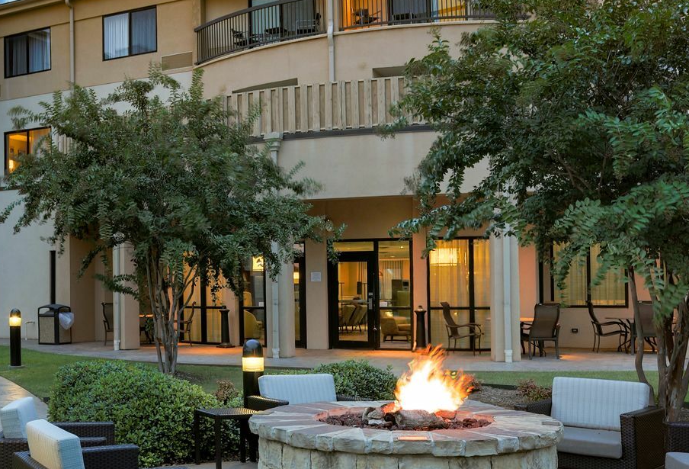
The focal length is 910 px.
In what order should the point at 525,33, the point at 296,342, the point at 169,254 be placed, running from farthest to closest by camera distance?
the point at 296,342 → the point at 169,254 → the point at 525,33

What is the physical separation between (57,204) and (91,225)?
1.72 metres

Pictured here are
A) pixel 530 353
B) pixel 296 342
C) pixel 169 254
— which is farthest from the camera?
pixel 296 342

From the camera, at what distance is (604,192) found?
8437 millimetres

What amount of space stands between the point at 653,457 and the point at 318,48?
14.6 meters

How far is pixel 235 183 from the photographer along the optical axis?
1417 cm

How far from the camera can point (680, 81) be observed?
773 centimetres

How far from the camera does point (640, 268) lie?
20.8 ft

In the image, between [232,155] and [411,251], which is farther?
[411,251]

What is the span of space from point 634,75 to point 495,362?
924 centimetres

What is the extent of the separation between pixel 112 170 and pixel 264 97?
690cm

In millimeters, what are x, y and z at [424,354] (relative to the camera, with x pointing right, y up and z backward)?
(1538, -2279, -17225)

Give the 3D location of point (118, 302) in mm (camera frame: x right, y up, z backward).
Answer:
(-5138, -1597, -22044)

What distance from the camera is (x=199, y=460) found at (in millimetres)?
9028

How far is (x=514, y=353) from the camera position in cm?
1701

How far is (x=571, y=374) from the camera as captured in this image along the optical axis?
47.3ft

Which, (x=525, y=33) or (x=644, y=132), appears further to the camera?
(x=525, y=33)

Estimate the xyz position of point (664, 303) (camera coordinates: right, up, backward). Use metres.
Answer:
(2.30, -0.50, -6.30)

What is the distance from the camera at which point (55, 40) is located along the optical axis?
27.0m

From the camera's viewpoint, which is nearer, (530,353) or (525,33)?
(525,33)

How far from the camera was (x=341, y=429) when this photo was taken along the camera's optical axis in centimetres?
622

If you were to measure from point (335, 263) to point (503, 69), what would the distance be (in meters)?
12.5

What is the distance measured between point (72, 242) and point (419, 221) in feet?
55.6
